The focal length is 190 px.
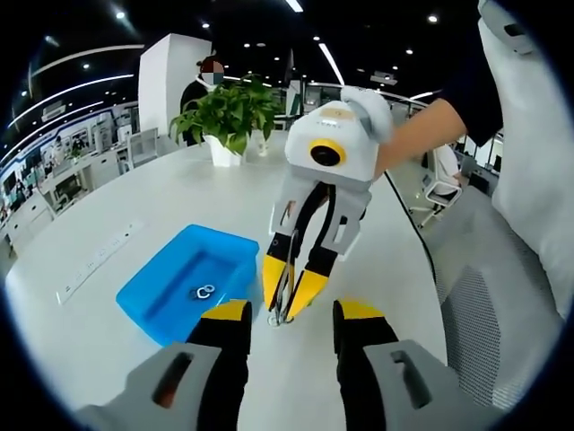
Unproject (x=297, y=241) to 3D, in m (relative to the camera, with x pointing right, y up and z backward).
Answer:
(0.006, -0.022, -0.167)

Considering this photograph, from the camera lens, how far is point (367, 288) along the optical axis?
0.237 metres

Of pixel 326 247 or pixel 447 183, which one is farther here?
pixel 447 183

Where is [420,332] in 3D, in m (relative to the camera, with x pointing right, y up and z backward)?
(0.165, -0.149, -0.165)

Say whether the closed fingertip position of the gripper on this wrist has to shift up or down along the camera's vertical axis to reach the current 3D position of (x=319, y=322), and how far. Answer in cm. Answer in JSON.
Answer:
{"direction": "down", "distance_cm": 6.6}

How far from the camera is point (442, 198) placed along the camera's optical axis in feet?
4.795

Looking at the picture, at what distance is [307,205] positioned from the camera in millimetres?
175

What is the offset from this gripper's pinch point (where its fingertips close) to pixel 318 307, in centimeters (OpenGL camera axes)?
(3.1, -5.4, -9.8)

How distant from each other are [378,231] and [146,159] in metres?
2.524

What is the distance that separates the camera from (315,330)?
0.185 m

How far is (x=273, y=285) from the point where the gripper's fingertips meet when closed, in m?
0.039

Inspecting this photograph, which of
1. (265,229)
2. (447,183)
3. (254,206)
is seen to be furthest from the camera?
(447,183)

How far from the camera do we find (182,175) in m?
0.594

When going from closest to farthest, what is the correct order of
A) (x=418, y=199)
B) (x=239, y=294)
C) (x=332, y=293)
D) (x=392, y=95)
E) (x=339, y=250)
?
1. (x=339, y=250)
2. (x=239, y=294)
3. (x=332, y=293)
4. (x=418, y=199)
5. (x=392, y=95)

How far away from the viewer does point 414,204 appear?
2.154 metres

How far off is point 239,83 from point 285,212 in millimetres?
606

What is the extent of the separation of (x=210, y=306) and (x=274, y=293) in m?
0.112

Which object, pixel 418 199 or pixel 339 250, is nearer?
pixel 339 250

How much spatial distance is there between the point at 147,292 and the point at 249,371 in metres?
0.158

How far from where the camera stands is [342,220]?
0.160m

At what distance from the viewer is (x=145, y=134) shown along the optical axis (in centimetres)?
164.7

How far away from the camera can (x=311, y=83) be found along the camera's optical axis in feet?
15.138

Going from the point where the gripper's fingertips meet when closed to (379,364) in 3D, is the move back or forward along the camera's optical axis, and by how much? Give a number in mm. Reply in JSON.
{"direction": "back", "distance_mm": 70}

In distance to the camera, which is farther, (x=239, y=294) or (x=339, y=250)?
(x=239, y=294)

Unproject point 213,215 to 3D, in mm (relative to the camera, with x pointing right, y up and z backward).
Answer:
(-164, 3, -381)

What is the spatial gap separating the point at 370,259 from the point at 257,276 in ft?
0.594

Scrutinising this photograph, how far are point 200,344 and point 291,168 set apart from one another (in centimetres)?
15.2
